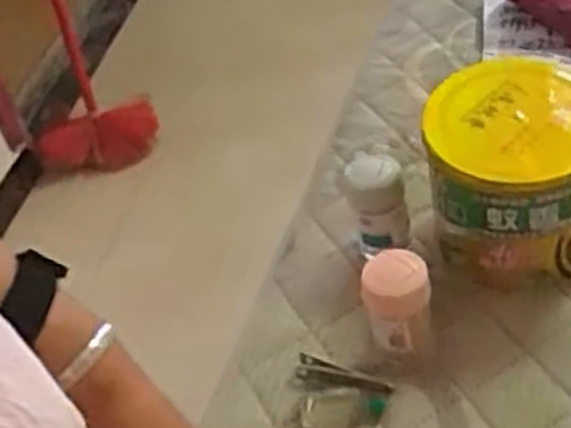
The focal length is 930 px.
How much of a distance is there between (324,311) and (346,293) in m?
0.022

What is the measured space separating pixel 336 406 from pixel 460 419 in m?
0.088

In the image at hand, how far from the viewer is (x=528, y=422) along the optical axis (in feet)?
2.093

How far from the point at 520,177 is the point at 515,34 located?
1.251 feet

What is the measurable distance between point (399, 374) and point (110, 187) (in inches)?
75.58

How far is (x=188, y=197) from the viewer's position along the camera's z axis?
100.19 inches

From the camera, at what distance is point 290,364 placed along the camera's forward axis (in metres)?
0.718

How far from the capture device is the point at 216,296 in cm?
245.0

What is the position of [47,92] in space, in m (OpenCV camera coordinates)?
(-0.553, -0.298, 2.466)

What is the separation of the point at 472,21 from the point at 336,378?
50.6 centimetres

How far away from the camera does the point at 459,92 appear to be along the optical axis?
73.6cm

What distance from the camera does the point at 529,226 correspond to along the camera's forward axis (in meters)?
0.678

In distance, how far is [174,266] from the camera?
97.79 inches

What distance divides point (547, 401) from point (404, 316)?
11.8cm

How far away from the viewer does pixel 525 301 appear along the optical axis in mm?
715

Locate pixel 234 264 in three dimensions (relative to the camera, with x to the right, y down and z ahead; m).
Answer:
(-0.117, 0.126, 2.465)

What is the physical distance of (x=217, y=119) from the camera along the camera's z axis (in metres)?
2.628

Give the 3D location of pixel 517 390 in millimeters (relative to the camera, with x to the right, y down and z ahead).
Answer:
(164, 127, 659)
